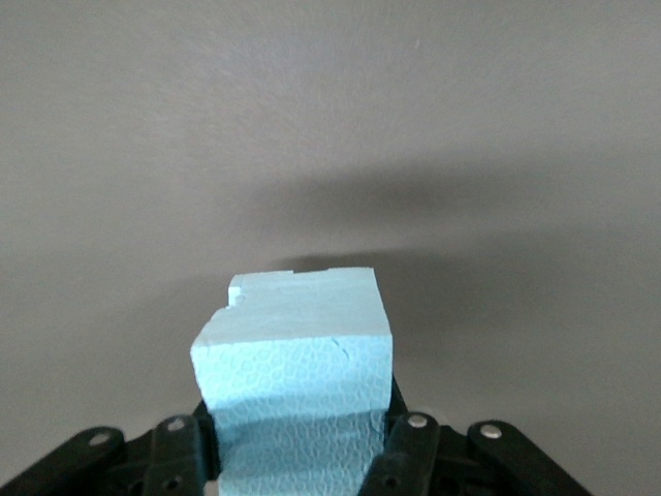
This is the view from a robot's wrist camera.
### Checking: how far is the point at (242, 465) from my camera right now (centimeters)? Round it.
13

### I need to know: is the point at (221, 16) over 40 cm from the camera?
No

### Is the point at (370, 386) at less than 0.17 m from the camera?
Yes

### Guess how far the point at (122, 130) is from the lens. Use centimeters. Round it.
21

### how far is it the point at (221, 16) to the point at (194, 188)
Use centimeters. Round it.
9

